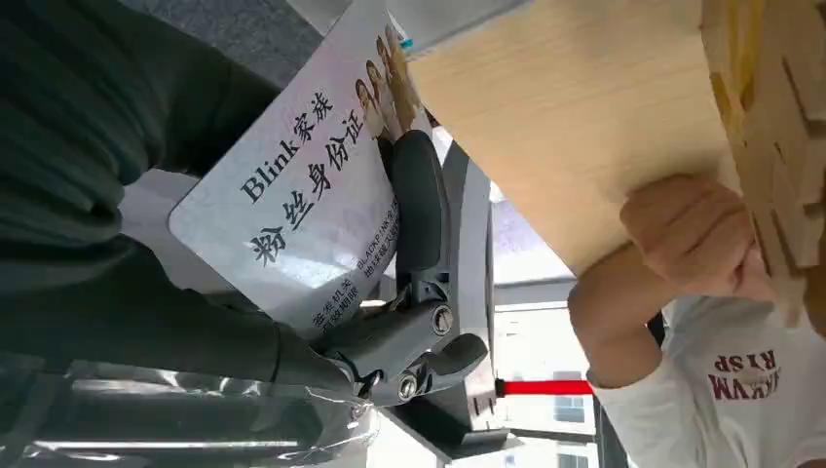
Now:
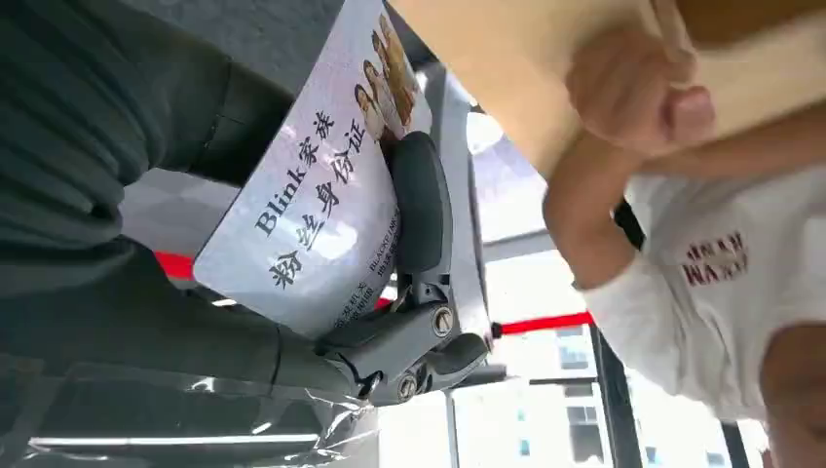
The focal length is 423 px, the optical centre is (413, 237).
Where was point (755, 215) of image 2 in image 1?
[790, 336]
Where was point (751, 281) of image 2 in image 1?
[780, 403]
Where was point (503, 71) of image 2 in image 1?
[557, 197]
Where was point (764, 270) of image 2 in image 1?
[797, 396]
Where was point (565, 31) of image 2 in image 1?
[629, 174]
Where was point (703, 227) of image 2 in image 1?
[734, 338]
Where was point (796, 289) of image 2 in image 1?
out of view
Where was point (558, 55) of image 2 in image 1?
[617, 190]
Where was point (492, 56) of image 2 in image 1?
[550, 185]
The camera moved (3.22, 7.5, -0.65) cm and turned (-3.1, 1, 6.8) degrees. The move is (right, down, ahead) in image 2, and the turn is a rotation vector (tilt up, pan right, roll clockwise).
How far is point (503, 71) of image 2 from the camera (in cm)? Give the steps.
In image 1: (557, 197)
Lens distortion: small
With the camera's turn undone = (557, 197) rotated by (3.1, -1, -6.8) degrees = (543, 158)
Disparity in y = 158 - 71 = 87 px
Pixels from centre = 158 - 237 = -79 px
Depth = (focal length × move down - pixels from centre × move ahead) / disparity = (423 × 7.5 - (-79) × (-0.65)) / 87 = (3172.5 - 51.35) / 87 = 3121.15 / 87 = 35.9 cm
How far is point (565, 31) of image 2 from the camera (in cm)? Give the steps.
In image 1: (629, 174)
Lens distortion: small
With the camera's turn undone = (629, 174) rotated by (3.1, -1, -6.8) degrees = (612, 126)
Disparity in y = 126 - 31 = 95 px
Pixels from centre = 126 - 237 = -111 px
Depth = (focal length × move down - pixels from centre × move ahead) / disparity = (423 × 7.5 - (-111) × (-0.65)) / 95 = (3172.5 - 72.15) / 95 = 3100.35 / 95 = 32.6 cm
